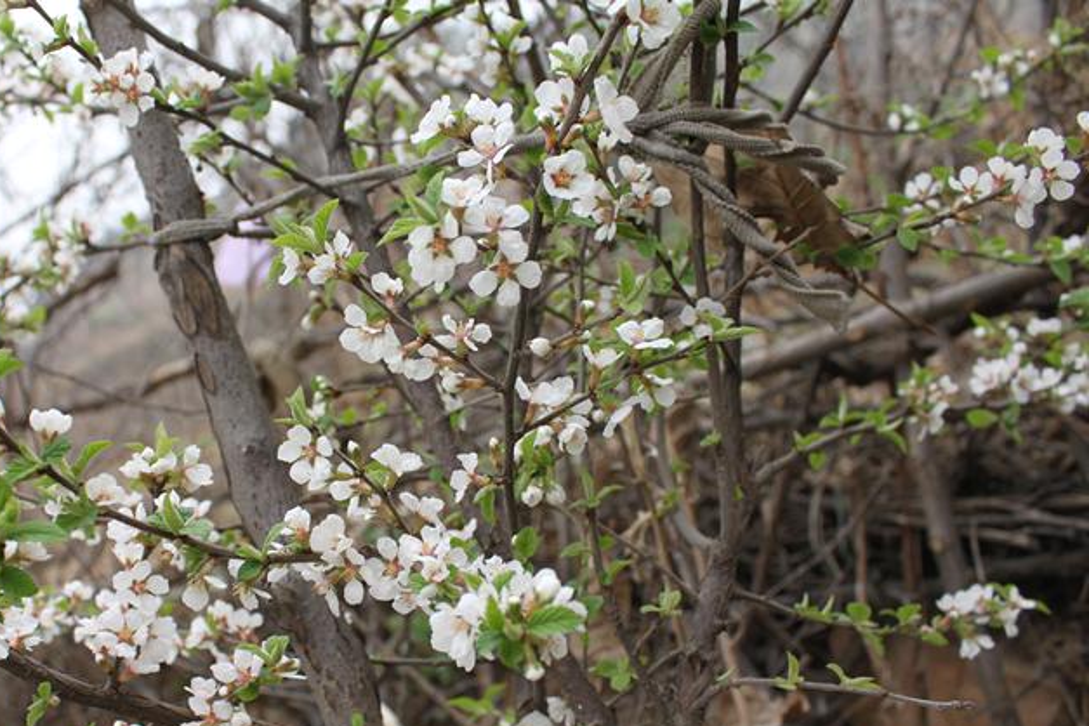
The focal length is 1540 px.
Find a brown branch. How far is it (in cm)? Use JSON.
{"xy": [891, 323], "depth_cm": 138.8}
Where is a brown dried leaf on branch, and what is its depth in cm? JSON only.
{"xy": [792, 204], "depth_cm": 92.1}
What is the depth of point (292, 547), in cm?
84.3
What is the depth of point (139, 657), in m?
0.832
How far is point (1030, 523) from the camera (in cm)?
152.2
